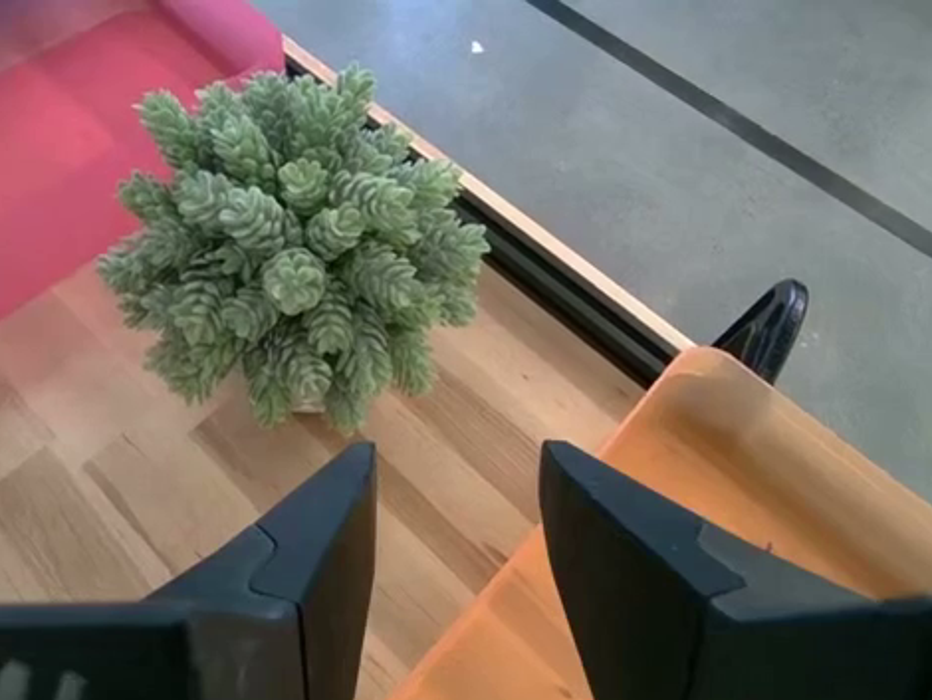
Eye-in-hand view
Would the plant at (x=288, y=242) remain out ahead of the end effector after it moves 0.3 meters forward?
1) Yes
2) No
2
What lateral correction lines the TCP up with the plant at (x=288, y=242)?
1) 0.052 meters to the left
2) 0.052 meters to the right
1
